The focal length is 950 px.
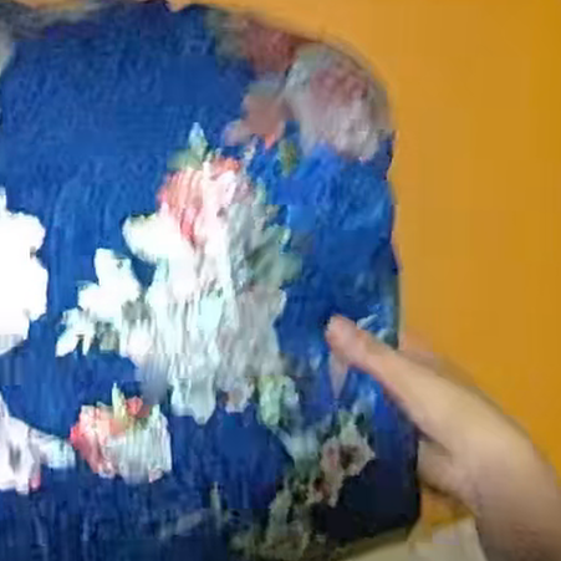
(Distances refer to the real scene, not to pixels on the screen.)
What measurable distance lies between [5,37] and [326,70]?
0.17 m

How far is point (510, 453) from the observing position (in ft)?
1.65

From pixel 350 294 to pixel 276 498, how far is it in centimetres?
11.1

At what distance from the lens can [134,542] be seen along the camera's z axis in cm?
46.1

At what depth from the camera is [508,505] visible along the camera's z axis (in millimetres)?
503

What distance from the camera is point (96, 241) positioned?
449 millimetres

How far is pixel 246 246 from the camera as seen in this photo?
1.558ft

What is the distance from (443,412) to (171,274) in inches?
6.36

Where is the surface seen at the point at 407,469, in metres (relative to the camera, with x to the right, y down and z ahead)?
(0.068, 0.102, 0.534)

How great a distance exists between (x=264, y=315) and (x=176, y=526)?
0.11 m

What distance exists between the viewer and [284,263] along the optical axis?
486 mm

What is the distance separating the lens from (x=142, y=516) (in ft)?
1.51

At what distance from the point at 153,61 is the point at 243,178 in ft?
0.25

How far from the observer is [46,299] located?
1.461 feet

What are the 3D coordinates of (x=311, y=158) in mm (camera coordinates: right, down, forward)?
(15, -64, 498)

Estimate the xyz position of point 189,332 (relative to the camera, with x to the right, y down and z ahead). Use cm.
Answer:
(-4.5, 2.5, 46.2)

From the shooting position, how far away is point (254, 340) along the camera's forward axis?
0.48 metres

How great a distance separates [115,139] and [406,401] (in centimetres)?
20.2
